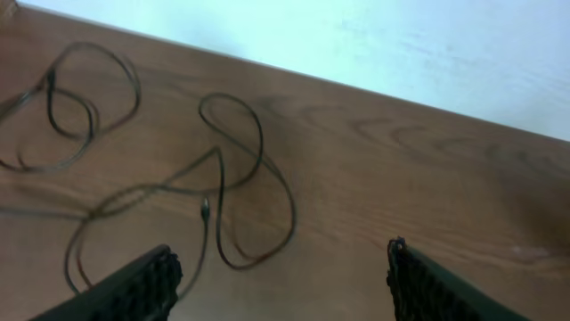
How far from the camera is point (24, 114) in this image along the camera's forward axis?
1.590 feet

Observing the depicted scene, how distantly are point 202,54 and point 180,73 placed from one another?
2.66 inches

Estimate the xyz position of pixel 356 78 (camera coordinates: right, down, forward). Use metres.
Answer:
(0.152, -0.180, 0.630)

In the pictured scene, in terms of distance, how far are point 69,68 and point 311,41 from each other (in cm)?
45.9

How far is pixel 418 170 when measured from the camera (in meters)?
0.603

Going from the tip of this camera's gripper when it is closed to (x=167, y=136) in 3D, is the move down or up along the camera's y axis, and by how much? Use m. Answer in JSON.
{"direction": "up", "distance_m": 0.077}

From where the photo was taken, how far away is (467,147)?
65.8cm

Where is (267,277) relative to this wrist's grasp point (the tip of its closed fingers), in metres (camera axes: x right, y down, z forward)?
(-0.030, 0.151, 0.363)

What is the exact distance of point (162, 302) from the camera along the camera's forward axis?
0.291ft

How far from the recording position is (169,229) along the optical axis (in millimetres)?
458

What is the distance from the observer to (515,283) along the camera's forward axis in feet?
1.782

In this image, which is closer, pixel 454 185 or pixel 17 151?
pixel 17 151

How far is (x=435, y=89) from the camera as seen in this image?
0.632 m

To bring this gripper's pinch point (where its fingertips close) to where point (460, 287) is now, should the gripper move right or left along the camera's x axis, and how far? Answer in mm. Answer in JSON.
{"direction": "right", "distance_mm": 42}

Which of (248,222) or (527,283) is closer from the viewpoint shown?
(248,222)

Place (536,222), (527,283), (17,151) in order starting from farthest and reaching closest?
(536,222) → (527,283) → (17,151)

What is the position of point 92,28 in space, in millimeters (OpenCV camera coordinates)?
(-397, -270, 583)

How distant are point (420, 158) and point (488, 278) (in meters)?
0.257

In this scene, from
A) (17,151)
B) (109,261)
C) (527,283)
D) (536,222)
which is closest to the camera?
(109,261)

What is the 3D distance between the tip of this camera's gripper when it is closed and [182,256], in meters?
0.402

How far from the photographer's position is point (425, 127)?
656 mm

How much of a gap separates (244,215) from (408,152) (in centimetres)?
37.0

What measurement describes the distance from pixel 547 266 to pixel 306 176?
1.696 feet

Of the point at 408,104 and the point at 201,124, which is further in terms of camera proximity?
the point at 408,104

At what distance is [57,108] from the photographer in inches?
19.72

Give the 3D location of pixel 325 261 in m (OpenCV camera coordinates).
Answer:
(0.065, 0.170, 0.487)

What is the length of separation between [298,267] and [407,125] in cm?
39.8
